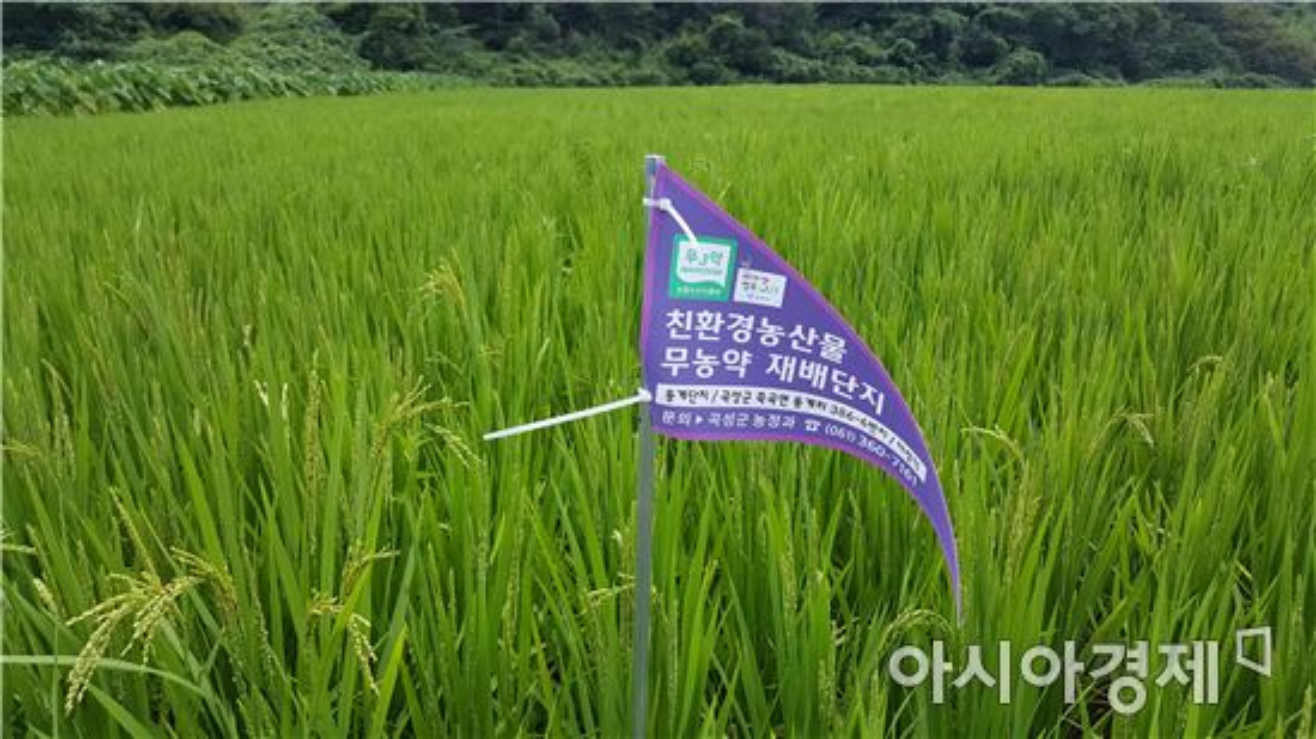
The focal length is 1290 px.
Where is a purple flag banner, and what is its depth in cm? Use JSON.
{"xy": [764, 352], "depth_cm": 111.6}
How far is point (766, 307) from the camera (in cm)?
110.6
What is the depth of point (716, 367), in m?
1.12
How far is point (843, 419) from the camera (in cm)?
115.6
